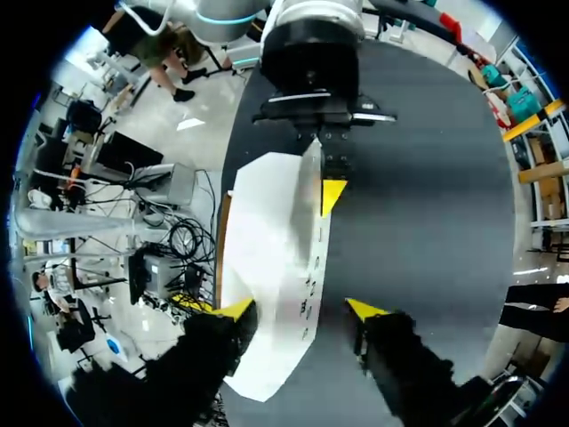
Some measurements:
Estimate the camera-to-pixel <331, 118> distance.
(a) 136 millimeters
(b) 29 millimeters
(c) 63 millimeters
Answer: (a) 136 millimeters
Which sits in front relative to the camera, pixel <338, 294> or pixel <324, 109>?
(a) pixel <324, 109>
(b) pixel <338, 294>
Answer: (a) pixel <324, 109>
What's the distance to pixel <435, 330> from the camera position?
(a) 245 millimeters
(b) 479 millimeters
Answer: (a) 245 millimeters
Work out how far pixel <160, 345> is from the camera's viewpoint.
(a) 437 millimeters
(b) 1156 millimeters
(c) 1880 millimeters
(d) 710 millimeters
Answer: (b) 1156 millimeters
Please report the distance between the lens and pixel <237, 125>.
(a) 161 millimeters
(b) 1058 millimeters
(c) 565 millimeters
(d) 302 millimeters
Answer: (d) 302 millimeters
